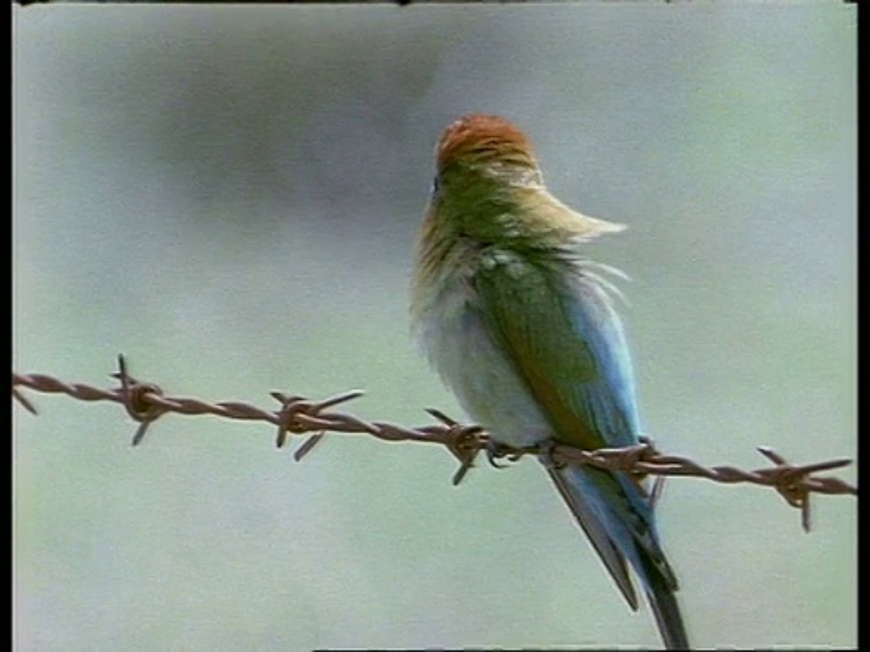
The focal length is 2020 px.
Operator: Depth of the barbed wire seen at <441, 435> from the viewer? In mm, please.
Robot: Approximately 681 millimetres
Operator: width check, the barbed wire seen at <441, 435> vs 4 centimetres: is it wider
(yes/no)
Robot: No
